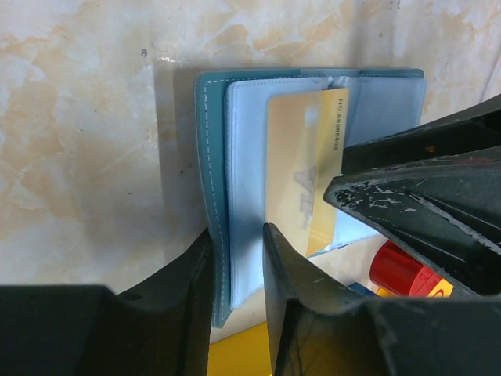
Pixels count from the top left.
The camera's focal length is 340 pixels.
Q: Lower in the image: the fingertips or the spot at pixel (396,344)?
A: The spot at pixel (396,344).
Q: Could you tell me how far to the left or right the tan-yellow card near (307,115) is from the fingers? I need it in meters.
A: Right: 0.029 meters.
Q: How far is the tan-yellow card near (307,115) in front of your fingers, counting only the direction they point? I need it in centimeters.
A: 3.8 centimeters.
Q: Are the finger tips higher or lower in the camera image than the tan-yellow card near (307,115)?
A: Lower.
